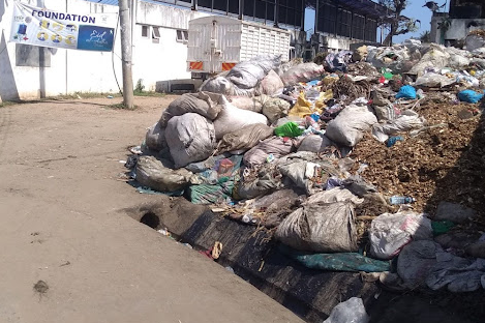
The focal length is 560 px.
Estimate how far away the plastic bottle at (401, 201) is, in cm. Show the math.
Edge pixels: (388, 200), (415, 200)
Physical span: about 22.7 cm
Span in the image = 415 - 388 = 27 px
Depth = focal length * physical span / span in the image = 560 * 22.7 / 27 = 470.8 cm
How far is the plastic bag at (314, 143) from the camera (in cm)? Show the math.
Edge pixels: (299, 142), (331, 145)
Physical span: about 34.7 cm
Span in the image = sqrt((331 - 299)^2 + (145 - 142)^2) = 32 px
Depth = focal length * physical span / span in the image = 560 * 34.7 / 32 = 607.2 cm
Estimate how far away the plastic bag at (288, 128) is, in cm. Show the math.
Edge pixels: (274, 128), (304, 130)
Physical span: about 35.1 cm
Span in the image = sqrt((304 - 274)^2 + (130 - 128)^2) = 30 px
Depth = focal length * physical span / span in the image = 560 * 35.1 / 30 = 655.2 cm
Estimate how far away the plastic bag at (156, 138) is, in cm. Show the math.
Edge pixels: (156, 122), (156, 151)
Physical span: about 38.2 cm
Span in the image = 151 - 122 = 29 px
Depth = focal length * physical span / span in the image = 560 * 38.2 / 29 = 737.7 cm
